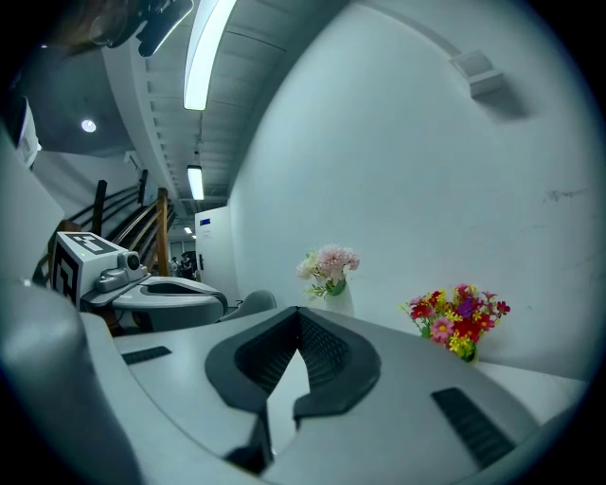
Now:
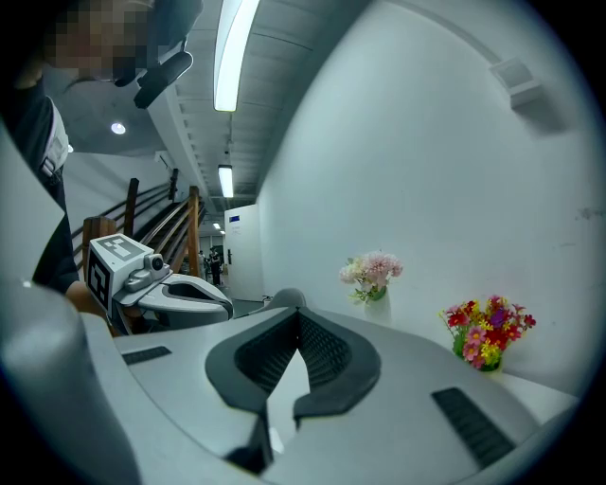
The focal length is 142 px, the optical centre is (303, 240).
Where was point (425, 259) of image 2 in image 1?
[384, 251]
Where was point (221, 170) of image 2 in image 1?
[190, 171]
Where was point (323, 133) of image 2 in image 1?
[289, 132]
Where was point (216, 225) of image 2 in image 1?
[187, 230]
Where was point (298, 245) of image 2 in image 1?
[267, 246]
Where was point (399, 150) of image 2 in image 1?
[357, 146]
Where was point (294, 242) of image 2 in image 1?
[263, 243]
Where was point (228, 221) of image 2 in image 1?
[199, 224]
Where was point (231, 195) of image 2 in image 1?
[201, 197]
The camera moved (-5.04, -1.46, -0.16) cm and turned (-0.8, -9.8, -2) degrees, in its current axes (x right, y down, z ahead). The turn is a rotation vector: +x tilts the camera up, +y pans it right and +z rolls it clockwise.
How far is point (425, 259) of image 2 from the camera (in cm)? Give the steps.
Same point in image 1: (384, 251)
Lens distortion: too large to triangulate
Estimated depth ≈ 29.7 cm
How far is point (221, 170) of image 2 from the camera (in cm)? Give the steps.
Same point in image 1: (190, 171)
Lens distortion: too large to triangulate
Estimated depth ≈ 185.1 cm
